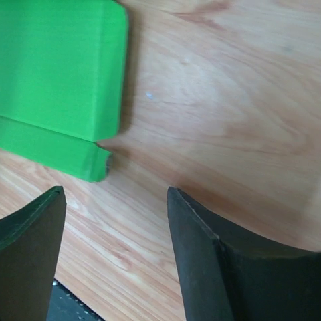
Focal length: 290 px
Tell the distance of the fingers tips to the box located at (39, 74). I need it in cm. Tell me briefly.
9.0 cm, roughly.
